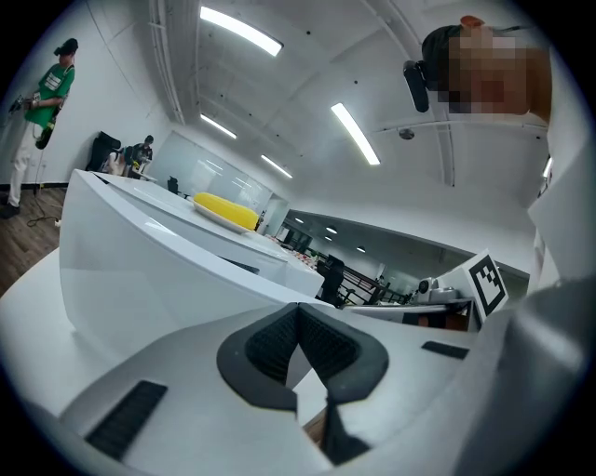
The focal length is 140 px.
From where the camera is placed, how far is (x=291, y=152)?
4.499 m

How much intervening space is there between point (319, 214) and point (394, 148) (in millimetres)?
2743

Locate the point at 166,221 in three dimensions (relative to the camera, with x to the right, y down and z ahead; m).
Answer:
(-0.171, -0.017, 0.145)

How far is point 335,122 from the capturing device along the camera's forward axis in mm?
2541

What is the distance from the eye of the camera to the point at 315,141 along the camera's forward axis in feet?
11.475

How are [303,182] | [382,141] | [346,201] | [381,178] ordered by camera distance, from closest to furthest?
[382,141]
[381,178]
[346,201]
[303,182]

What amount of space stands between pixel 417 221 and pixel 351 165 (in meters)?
2.350

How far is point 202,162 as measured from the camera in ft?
12.464

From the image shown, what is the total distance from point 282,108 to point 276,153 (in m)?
2.035

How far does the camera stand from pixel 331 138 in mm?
3105

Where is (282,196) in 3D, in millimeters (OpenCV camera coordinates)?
(-556, -1470, 5310)

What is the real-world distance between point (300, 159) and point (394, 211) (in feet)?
11.746

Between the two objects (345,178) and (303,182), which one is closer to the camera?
(345,178)

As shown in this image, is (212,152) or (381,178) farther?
(212,152)

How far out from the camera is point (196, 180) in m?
3.802

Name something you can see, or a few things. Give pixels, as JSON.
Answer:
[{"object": "door", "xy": [140, 278]}]

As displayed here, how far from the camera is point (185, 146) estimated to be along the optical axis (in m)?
3.408

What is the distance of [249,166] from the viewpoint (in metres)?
4.579
